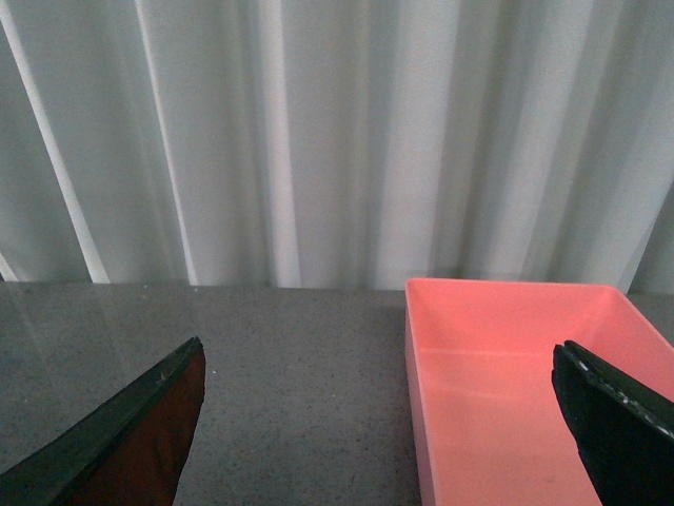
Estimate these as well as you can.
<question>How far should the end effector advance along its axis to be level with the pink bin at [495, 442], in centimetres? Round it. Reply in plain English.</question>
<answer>The remaining forward travel before the fingers are even with the pink bin at [495, 442] is 20 centimetres.</answer>
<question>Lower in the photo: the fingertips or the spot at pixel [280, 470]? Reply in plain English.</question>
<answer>The spot at pixel [280, 470] is lower in the photo.</answer>
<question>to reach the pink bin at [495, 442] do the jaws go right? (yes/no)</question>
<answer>Yes.</answer>
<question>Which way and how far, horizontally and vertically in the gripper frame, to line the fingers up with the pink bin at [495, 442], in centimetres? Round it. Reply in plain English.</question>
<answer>Aligning the claw with the pink bin at [495, 442] in the gripper's frame takes 15 centimetres right and 31 centimetres down.</answer>
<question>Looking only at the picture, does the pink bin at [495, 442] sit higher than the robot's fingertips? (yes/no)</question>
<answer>No.</answer>
